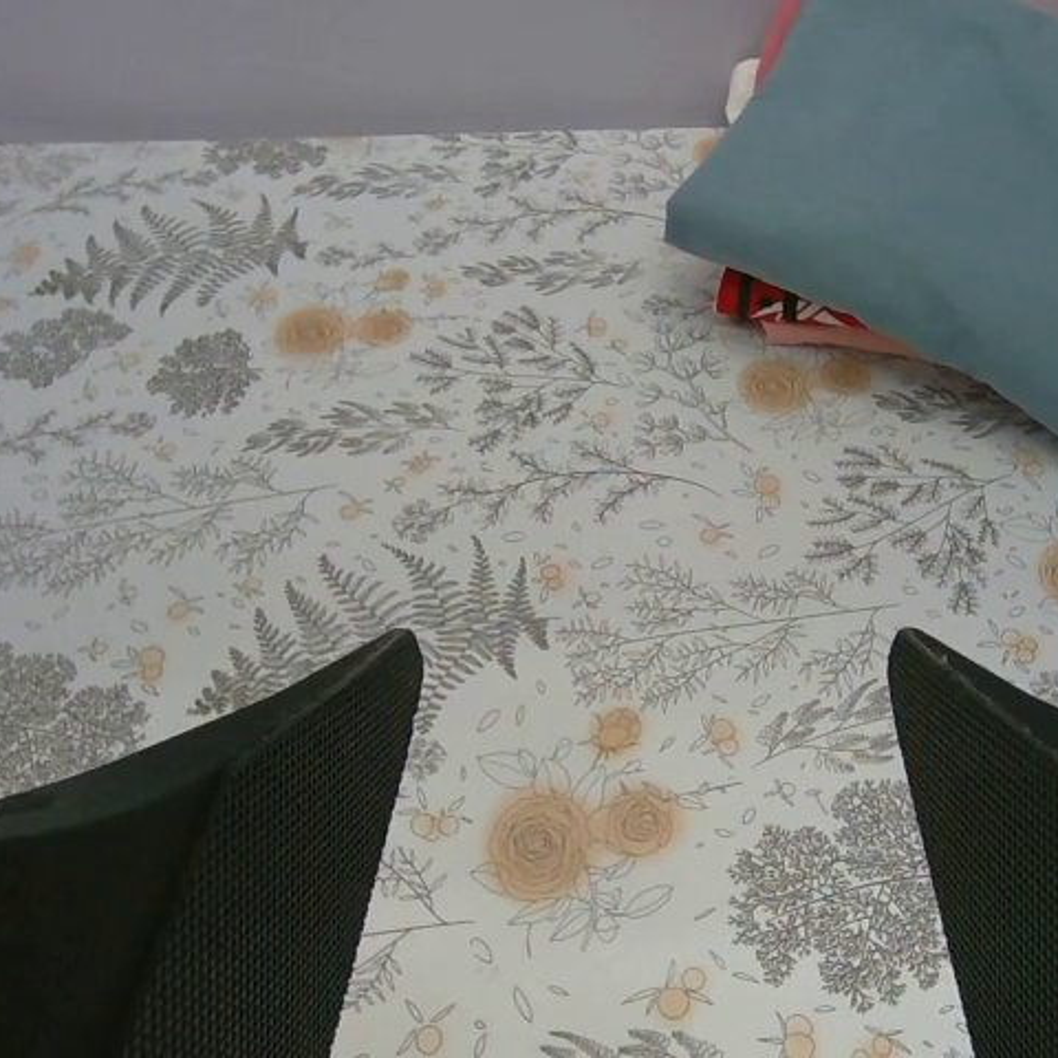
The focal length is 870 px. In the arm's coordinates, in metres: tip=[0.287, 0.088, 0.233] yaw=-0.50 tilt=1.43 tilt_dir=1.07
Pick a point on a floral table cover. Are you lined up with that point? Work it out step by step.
Floral table cover: at (298, 397)
Spot straight below the gripper: (653, 889)
Offset right in the image ≈ -0.192 m
Offset up in the image ≈ 0.244 m
Image right, in the arm's axes = (cos(yaw), sin(yaw)) = (cos(-0.50), sin(-0.50)) = (0.878, -0.479)
Image up, in the arm's axes = (-sin(yaw), cos(yaw)) = (0.479, 0.878)
Move = offset right × image right + offset up × image up = -0.192 × (0.878, -0.479) + 0.244 × (0.479, 0.878) = (-0.052, 0.306) m
New position = tip + move = (0.287, 0.088) + (-0.052, 0.306) = (0.235, 0.394) m
Length of the move = √((-0.052)² + 0.306²) = 0.310 m
Lined up (within 0.02 m)? 0.310 ≥ 0.02, so no
